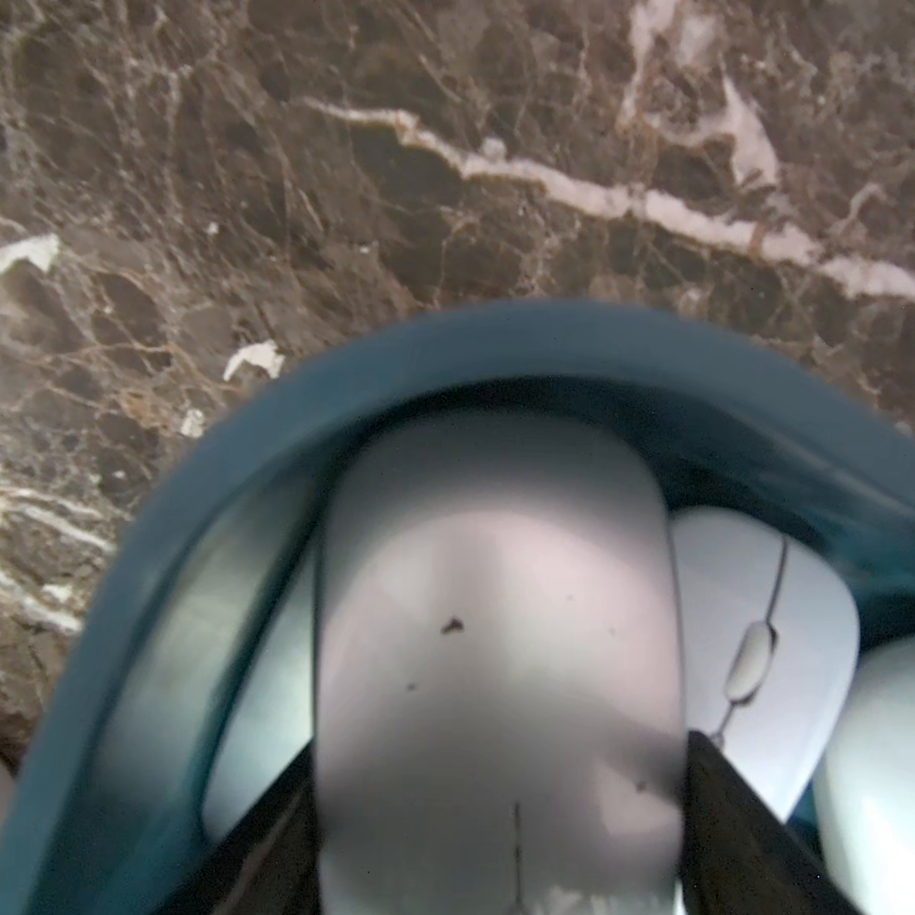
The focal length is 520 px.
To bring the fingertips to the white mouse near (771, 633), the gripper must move 5.0 centimetres to the right, 1.6 centimetres up and 1.3 centimetres forward.
